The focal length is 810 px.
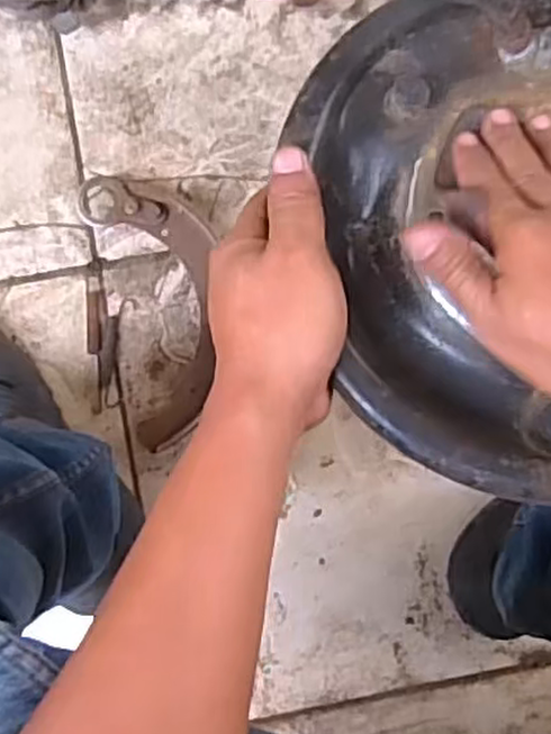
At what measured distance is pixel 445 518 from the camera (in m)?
0.685

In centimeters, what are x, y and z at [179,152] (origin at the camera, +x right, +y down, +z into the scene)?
(-8.4, -19.0, 71.2)

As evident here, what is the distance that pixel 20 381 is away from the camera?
671 mm

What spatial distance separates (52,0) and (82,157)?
0.430ft

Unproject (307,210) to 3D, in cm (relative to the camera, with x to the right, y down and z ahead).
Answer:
(1.5, -7.1, 36.2)

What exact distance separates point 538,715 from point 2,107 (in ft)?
2.284

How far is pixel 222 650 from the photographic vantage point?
0.972 ft

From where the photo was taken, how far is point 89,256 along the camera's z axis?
0.712 meters

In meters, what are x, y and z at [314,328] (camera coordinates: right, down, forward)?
(0.017, -0.017, 0.347)

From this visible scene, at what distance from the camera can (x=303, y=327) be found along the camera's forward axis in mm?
344

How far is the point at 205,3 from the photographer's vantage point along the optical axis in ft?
2.356

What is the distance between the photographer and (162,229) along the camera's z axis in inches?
27.04

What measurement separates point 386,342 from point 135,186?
388mm

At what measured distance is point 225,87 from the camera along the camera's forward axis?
711mm

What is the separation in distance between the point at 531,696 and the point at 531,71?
20.04 inches

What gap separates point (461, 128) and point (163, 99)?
1.255 feet

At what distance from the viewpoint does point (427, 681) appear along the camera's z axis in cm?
67.7
